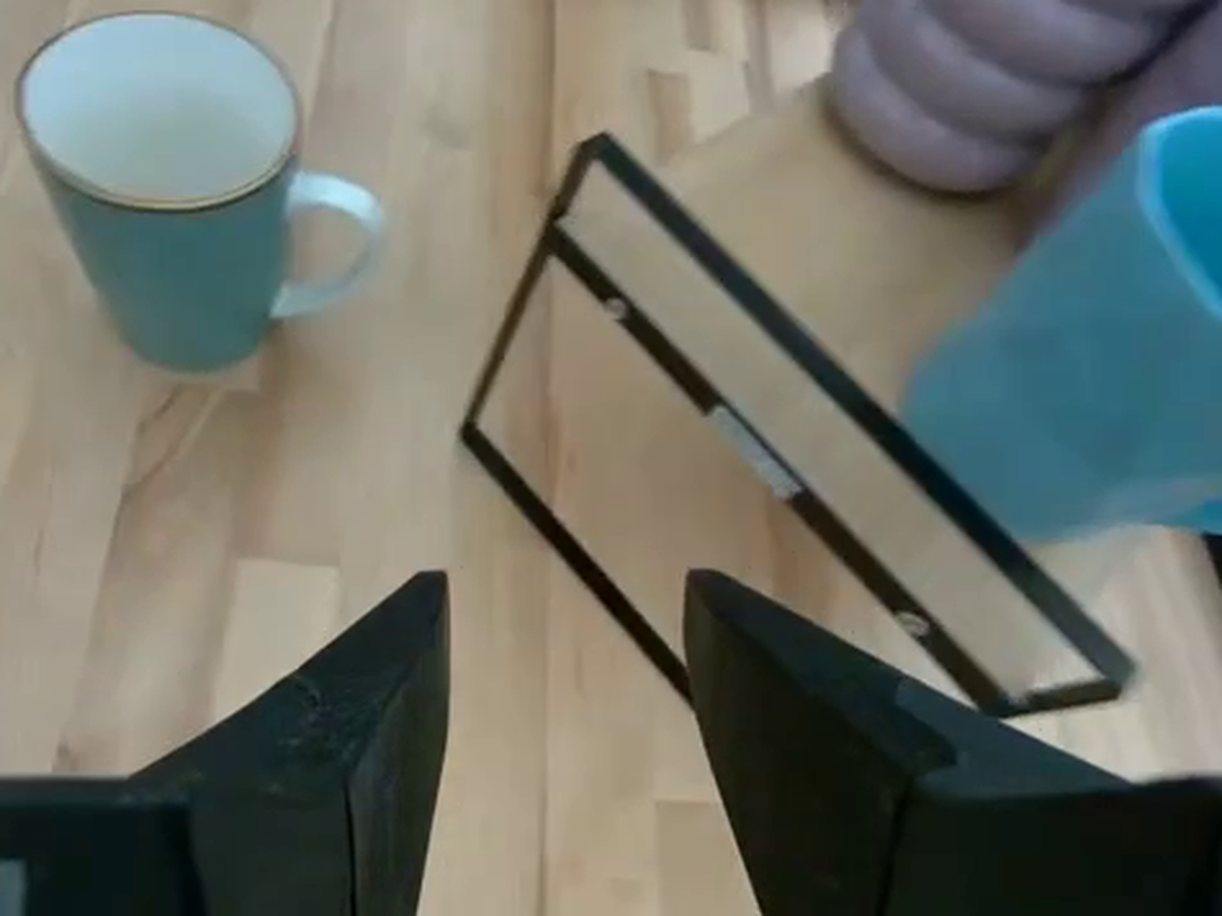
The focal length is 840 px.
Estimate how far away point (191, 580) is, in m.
0.34
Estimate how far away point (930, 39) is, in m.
0.28
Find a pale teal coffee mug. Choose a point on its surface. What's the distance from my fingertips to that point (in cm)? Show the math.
Where the fingertips would meet: at (580, 601), depth: about 10.9 cm
Pale teal coffee mug: at (158, 101), depth: about 29.4 cm
Forward = object depth - fingertip depth = 29.4 - 10.9 = 18.5 cm
Right of the fingertips: about -13.1 cm
Down from the fingertips: about -14.5 cm
Straight-line distance = sqrt(forward^2 + right^2 + down^2) = sqrt(18.5^2 + (-13.1)^2 + (-14.5)^2) = 26.9 cm
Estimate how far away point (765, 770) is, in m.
0.08
